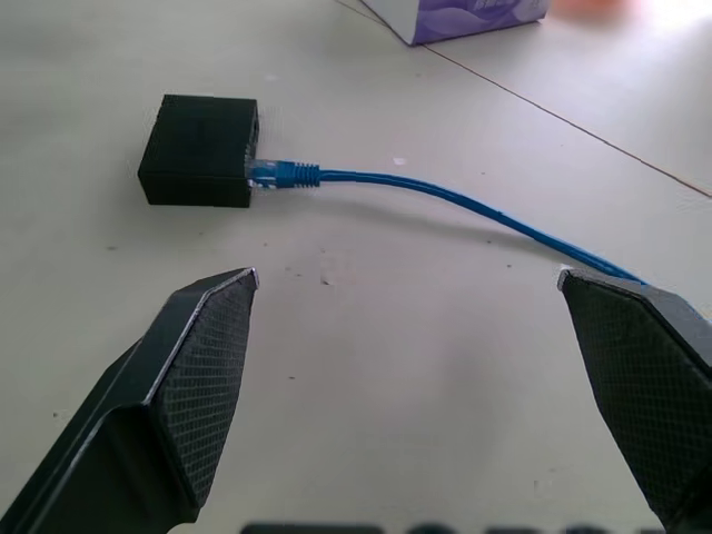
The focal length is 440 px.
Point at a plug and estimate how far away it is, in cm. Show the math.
Position in the image: (279, 174)
Opposite edges: (249, 173), (320, 176)
Size in pixels = √((320 - 249)² + (176 - 173)²) = 71 px
Actual size ≈ 3.1 cm
Depth = focal length · actual size / size in pixels = 440 · 3.1 / 71 = 19.2 cm
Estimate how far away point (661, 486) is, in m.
0.07
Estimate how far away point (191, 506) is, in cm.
6.7
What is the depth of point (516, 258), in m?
0.19
